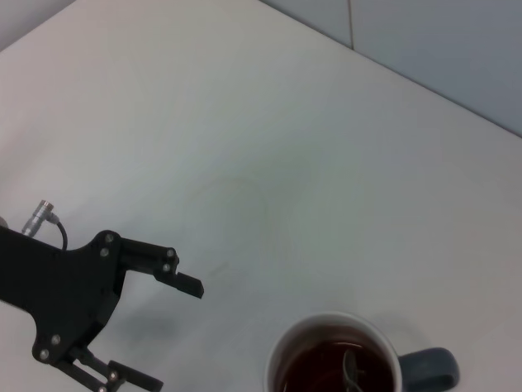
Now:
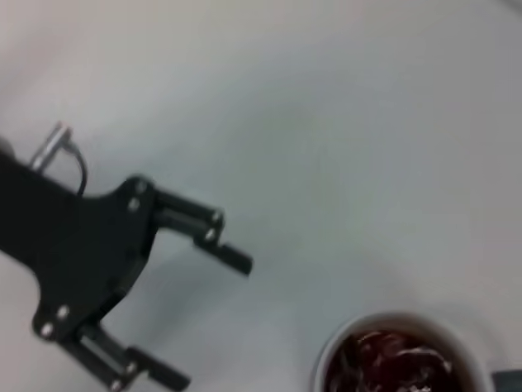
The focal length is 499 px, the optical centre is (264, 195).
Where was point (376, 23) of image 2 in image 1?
[299, 94]
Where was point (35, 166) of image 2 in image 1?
[25, 234]
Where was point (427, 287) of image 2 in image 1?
[356, 298]
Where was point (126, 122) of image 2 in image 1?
[101, 196]
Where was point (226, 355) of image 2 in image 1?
[197, 377]
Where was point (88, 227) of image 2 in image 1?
[70, 273]
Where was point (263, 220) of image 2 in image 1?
[221, 261]
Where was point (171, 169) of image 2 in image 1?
[141, 230]
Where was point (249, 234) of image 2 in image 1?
[209, 275]
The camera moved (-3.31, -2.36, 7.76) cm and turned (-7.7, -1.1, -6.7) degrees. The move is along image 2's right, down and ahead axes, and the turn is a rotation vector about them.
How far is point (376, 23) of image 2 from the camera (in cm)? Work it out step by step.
In image 1: (299, 94)
Lens distortion: small
Without the rotation = (299, 94) rotated by (7.7, 1.1, 6.7) degrees = (326, 27)
Parallax in x = 326 - 376 = -50 px
Pixels from centre = 326 - 264 = 62 px
Depth = (focal length · move right - pixels from centre · move ahead) / parallax = (499 · (-3.31) - 62 · 7.76) / (-50) = (-1651.69 - 481.12) / (-50) = -2132.81 / (-50) = 42.7 cm
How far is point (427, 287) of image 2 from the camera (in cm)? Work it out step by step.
In image 1: (356, 298)
Lens distortion: small
Without the rotation = (356, 298) rotated by (7.7, 1.1, 6.7) degrees = (355, 240)
Parallax in x = 355 - 427 = -72 px
Pixels from centre = 355 - 264 = 91 px
Depth = (focal length · move right - pixels from centre · move ahead) / parallax = (499 · (-3.31) - 91 · 7.76) / (-72) = (-1651.69 - 706.16) / (-72) = -2357.85 / (-72) = 32.7 cm
